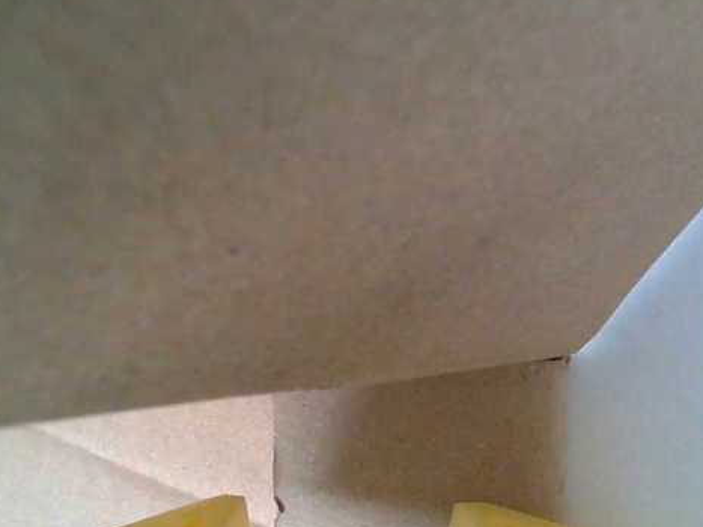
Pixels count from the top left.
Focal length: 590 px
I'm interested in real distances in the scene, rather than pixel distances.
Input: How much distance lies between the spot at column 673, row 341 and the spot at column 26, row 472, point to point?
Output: 24.4 cm
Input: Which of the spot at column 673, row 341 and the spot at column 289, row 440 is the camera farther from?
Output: The spot at column 289, row 440
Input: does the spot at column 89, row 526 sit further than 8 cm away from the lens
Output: Yes
